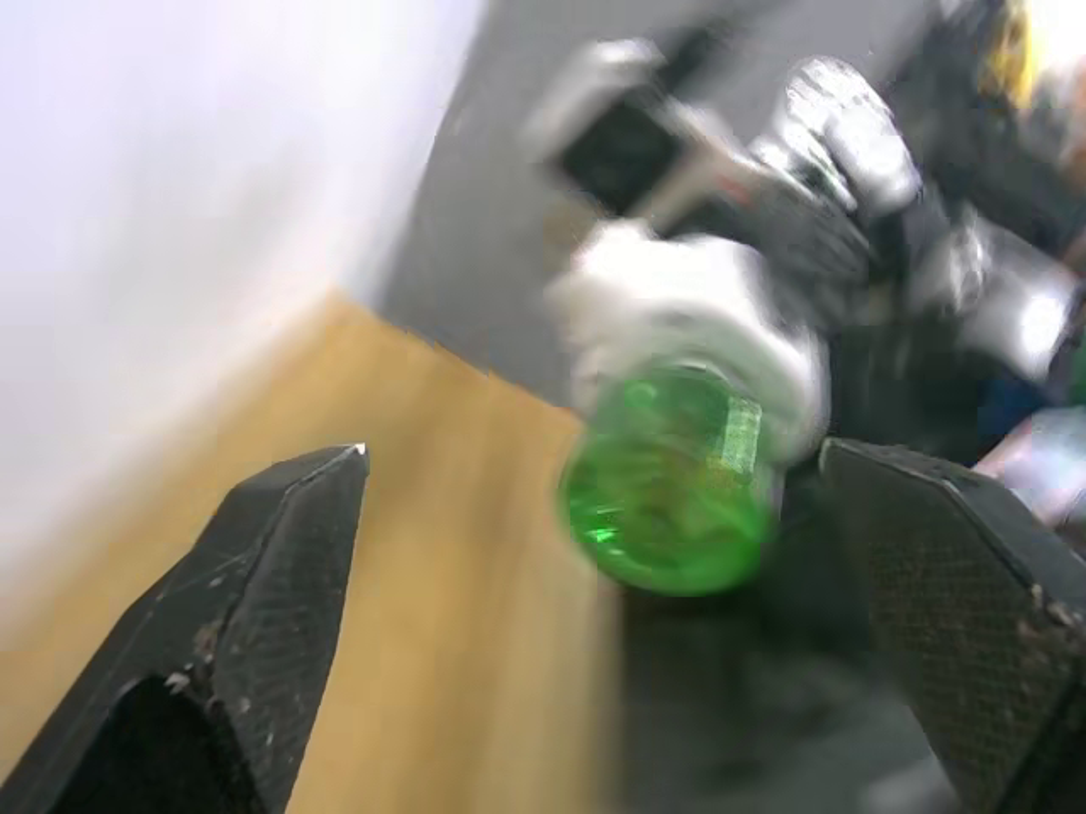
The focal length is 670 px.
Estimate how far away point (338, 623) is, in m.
0.089
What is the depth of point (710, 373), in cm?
14.7
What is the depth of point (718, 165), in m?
0.219
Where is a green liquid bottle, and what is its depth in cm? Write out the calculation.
Pixel: (669, 479)
Edges: (639, 587), (712, 370)
Span in the image = √((712 - 639)² + (587 - 370)²) = 229 px
Actual span ≈ 5.0 cm
Depth = focal length × actual span / span in the image = 670 × 5.0 / 229 = 14.6 cm
